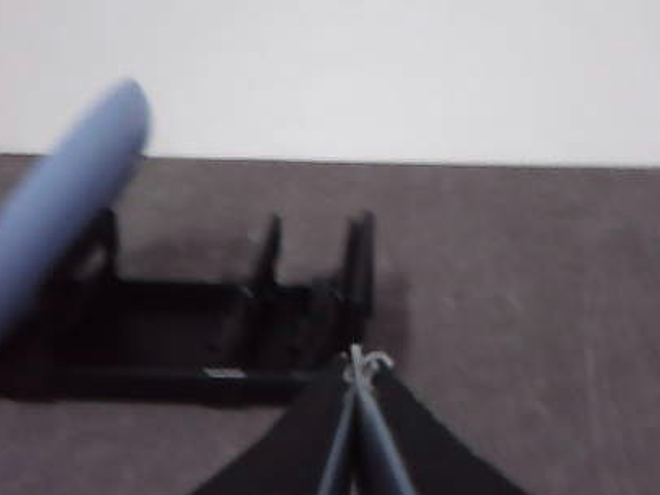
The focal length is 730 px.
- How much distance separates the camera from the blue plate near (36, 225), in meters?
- I'd estimate 0.380 m.
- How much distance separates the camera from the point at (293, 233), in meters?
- It's 0.640 m away.
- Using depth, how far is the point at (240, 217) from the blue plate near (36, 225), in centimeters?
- Straight line: 29.6 cm.
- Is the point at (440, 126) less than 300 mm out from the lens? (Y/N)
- N
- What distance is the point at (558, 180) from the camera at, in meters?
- It's roughly 0.743 m from the lens.
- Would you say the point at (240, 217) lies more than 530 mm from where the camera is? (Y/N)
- Y
